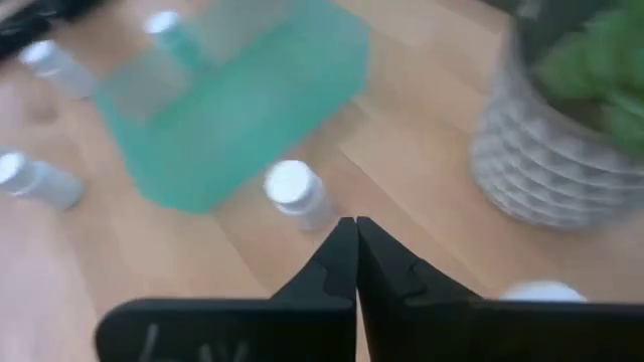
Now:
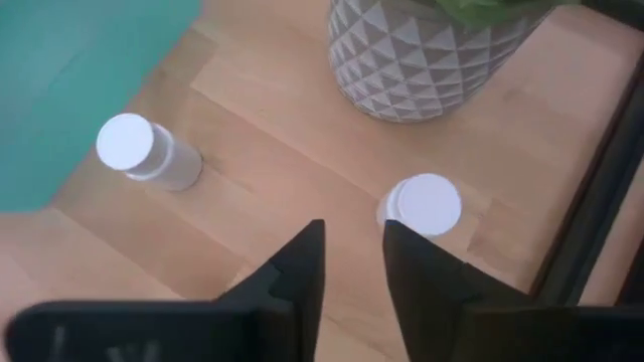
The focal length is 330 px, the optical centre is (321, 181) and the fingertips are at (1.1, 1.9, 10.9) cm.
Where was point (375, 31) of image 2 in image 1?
[530, 139]
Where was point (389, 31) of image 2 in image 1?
[547, 143]
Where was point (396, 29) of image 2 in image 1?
[555, 143]
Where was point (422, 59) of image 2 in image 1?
[575, 173]
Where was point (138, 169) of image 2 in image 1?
[289, 205]
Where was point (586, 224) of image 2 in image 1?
out of view
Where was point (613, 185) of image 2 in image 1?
out of view
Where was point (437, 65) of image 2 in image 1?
[590, 181]
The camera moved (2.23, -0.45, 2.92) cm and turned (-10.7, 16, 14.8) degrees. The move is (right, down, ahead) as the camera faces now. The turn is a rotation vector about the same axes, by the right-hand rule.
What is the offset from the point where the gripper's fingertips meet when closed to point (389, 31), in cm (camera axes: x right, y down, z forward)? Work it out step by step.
Match in image 1: (547, 143)
Lens distortion: small
Without the rotation = (547, 143) rotated by (10.7, -16, -14.8) degrees = (417, 46)
Disparity in x = 417 − 389 = 28 px
Pixels from centre = 417 − 321 = 96 px
Depth = (focal length × move right − pixels from centre × move ahead) / disparity = (330 × 2.23 − 96 × 2.92) / 28 = (735.9 − 280.32) / 28 = 455.58 / 28 = 16.3 cm
Right of the camera = (x − centre x) × depth / focal length = (389 − 321) × 16.3 / 330 = 3.4 cm
Down from the camera = (y − centre y) × depth / focal length = (31 − 181) × 16.3 / 330 = -7.4 cm
Offset = (right, down, depth) − fingertips = (3.4, -7.4, 16.3) − (1.1, 1.9, 10.9) = (2.3, -9.3, 5.4) cm
Between the fingers? no
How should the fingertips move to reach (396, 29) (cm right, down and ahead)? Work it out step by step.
Match in image 1: (555, 143)
Lens distortion: small
Without the rotation = (555, 143) rotated by (10.7, -16, -14.8) degrees = (423, 45)
Disparity in x = 423 − 396 = 27 px
Pixels from centre = 423 − 321 = 102 px
Depth = (focal length × move right − pixels from centre × move ahead) / disparity = (330 × 2.23 − 102 × 2.92) / 27 = (735.9 − 297.84) / 27 = 438.06 / 27 = 16.2 cm
Right of the camera = (x − centre x) × depth / focal length = (396 − 321) × 16.2 / 330 = 3.7 cm
Down from the camera = (y − centre y) × depth / focal length = (29 − 181) × 16.2 / 330 = -7.5 cm
Offset = (right, down, depth) − fingertips = (3.7, -7.5, 16.2) − (1.1, 1.9, 10.9) = (2.6, -9.4, 5.3) cm
Between the fingers? no
